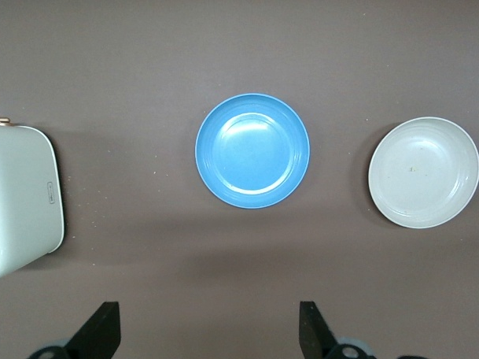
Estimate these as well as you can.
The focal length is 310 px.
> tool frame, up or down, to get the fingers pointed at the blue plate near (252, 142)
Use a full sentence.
To aim directly at the blue plate near (252, 142), the end effector must shift, in its own frame, up.
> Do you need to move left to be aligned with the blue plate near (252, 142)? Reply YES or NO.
NO
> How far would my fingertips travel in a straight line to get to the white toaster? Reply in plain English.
Straight-line range from the fingertips to the white toaster: 15.9 in.
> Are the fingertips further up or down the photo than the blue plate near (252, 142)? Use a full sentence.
The fingertips are further down in the photo.
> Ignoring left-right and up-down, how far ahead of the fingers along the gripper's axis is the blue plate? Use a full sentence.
The forward distance from the fingertips along the gripper's pointing direction to the blue plate is 15.3 in.
